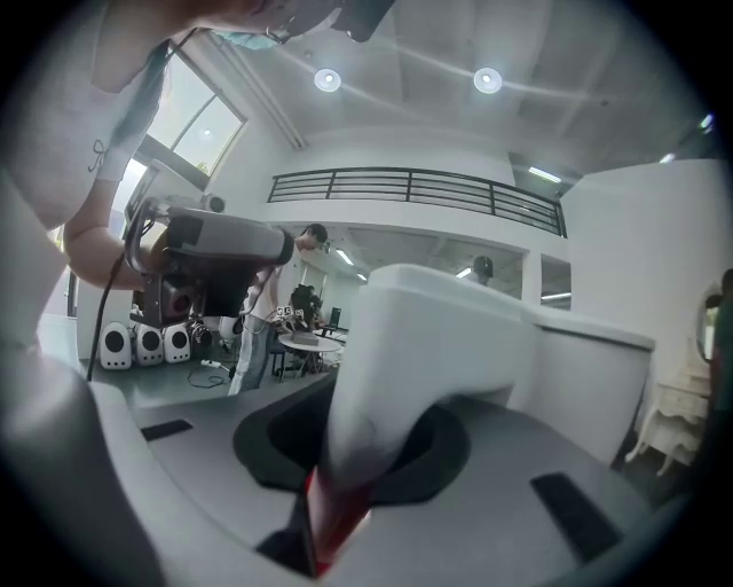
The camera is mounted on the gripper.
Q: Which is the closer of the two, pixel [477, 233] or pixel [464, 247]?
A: pixel [477, 233]
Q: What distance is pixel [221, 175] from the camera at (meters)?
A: 2.02
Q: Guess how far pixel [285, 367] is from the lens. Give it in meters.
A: 2.49
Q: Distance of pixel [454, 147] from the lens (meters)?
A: 2.26
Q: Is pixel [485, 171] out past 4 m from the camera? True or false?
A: false
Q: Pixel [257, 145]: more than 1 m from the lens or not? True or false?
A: true
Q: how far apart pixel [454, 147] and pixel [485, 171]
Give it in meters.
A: 0.69
